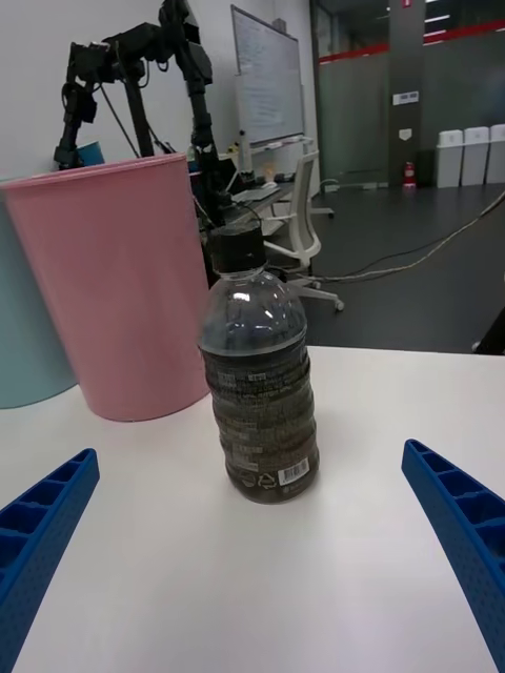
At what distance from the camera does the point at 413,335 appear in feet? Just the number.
7.1
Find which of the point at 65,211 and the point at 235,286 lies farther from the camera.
point at 65,211
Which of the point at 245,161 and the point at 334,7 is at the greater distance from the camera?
point at 334,7
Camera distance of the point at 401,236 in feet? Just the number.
12.5
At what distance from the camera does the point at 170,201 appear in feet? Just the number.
1.1
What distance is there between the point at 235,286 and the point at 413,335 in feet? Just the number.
6.9
